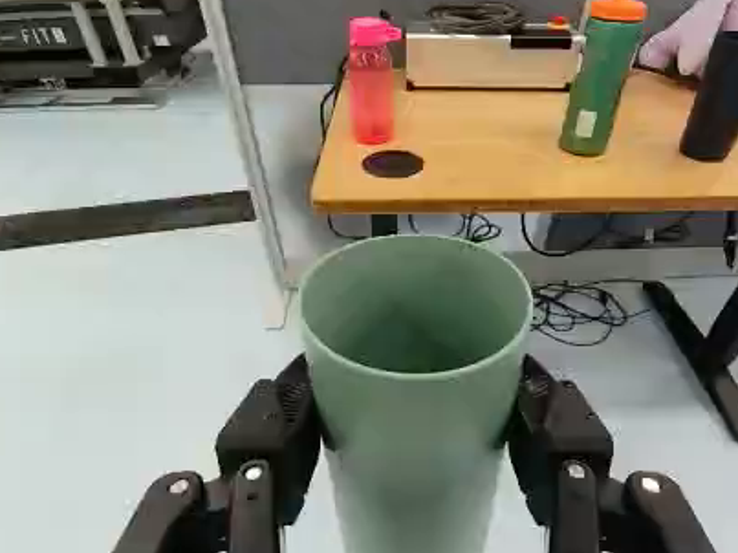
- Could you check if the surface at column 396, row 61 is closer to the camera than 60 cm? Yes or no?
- no
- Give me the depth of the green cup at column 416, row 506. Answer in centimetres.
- Looks like 14 cm.
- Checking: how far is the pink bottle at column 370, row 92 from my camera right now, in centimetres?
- 64 cm, roughly.
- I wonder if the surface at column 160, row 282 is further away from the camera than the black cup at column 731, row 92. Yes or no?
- yes
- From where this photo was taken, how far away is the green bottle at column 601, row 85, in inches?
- Estimated at 22 in.
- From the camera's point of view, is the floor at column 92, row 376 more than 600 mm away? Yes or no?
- yes
